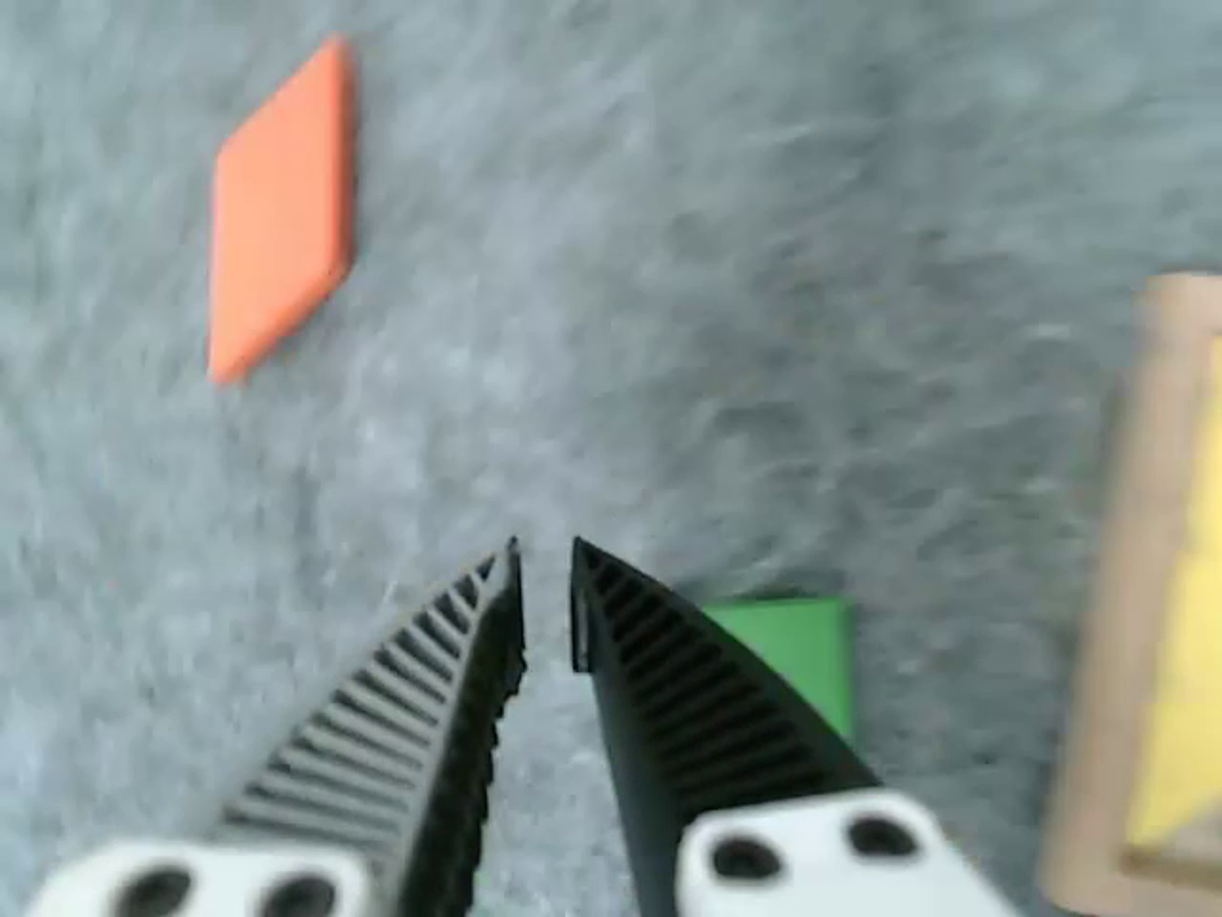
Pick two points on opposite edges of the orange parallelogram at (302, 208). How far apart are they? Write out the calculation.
Physical size ~ 2.8 cm
Opposite edges: (212, 207), (353, 210)
Apparent size = sqrt((353 - 212)**2 + (210 - 207)**2) = 141 px
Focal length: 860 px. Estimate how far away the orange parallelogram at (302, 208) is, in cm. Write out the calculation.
Distance from the camera = focal length * physical size / apparent size = 860 * 2.8 / 141 = 17.1 cm
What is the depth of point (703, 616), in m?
0.112
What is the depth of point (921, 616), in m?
0.172
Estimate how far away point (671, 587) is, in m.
0.177
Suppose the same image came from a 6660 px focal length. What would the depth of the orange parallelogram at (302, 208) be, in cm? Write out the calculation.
Distance from the camera = focal length * physical size / apparent size = 6660 * 2.8 / 141 = 132.3 cm
